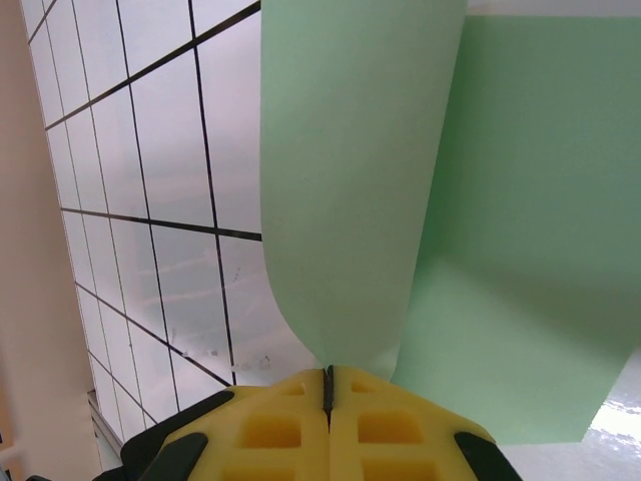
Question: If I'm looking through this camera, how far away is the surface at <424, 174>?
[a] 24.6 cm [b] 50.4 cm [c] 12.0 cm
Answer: [c] 12.0 cm

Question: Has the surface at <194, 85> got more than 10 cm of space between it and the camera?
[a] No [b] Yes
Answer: [b] Yes

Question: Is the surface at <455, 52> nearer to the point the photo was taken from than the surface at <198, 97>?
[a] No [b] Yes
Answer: [b] Yes

